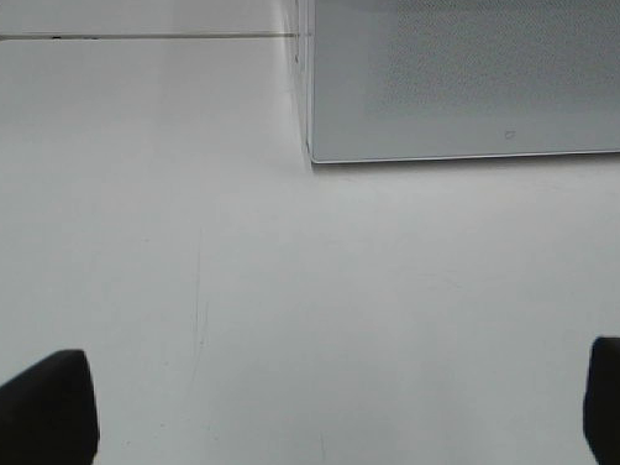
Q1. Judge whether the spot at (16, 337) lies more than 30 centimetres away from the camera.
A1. yes

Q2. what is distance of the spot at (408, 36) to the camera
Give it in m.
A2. 0.453 metres

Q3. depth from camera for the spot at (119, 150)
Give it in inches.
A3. 22.7 inches

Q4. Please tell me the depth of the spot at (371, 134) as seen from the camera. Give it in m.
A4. 0.522 metres

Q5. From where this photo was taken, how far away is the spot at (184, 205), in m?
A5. 0.528 metres

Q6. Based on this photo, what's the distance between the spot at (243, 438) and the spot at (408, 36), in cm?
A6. 30.6 centimetres

